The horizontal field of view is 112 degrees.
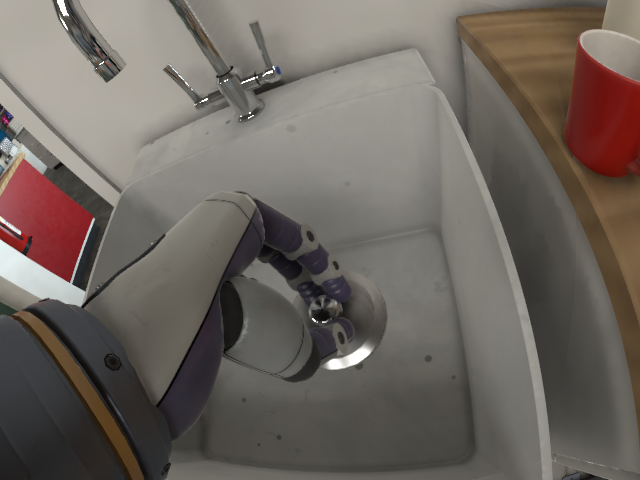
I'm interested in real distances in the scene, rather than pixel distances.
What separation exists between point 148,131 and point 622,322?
745 mm

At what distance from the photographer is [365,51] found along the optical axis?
1.477 feet

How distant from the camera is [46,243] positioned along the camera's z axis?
1703 millimetres

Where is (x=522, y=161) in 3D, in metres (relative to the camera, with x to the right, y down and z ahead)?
(0.243, -0.094, 0.331)

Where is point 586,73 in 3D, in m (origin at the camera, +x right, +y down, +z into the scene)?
(0.180, -0.113, 0.148)

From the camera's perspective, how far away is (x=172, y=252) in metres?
0.09

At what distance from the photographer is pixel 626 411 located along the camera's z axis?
143mm

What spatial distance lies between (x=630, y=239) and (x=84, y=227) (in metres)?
2.78

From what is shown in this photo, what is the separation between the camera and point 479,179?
27.9 cm

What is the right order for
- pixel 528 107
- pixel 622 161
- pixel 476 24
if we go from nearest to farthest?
pixel 622 161, pixel 528 107, pixel 476 24

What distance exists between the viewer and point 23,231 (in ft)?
5.02

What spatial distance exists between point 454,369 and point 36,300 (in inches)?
87.63

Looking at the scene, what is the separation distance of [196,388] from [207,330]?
1.6 cm

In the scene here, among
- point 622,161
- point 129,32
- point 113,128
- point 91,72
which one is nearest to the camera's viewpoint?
point 622,161

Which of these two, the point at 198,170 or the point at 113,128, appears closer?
the point at 198,170

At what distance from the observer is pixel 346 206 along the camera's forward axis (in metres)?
0.57

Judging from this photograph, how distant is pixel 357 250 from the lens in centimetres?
65.2

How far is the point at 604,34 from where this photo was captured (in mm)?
146

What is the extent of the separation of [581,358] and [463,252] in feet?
0.69

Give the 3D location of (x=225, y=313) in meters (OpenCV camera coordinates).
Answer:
(-0.028, 0.022, 0.092)

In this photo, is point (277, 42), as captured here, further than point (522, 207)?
Yes

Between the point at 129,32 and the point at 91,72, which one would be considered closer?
the point at 129,32

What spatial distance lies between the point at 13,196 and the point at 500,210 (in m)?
2.54
